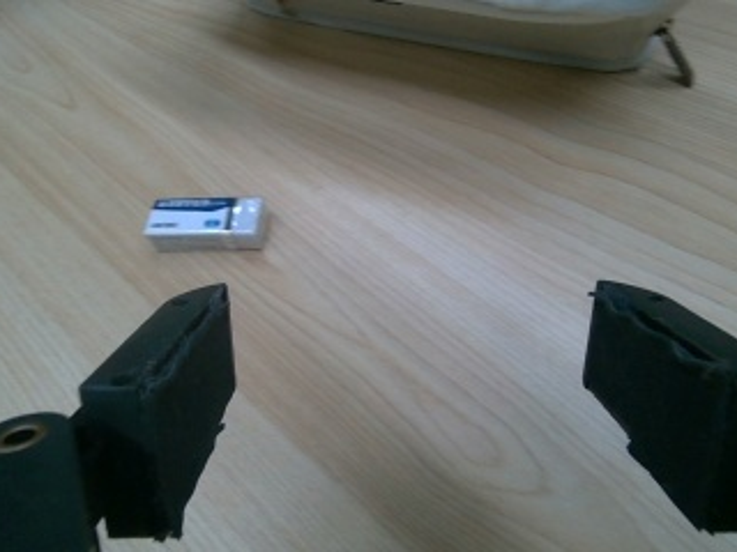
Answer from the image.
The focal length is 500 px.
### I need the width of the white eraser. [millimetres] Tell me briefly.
Looks like 19 millimetres.

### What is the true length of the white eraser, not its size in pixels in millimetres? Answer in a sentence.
It measures roughly 45 millimetres.

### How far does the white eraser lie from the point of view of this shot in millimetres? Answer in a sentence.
That's 184 millimetres.

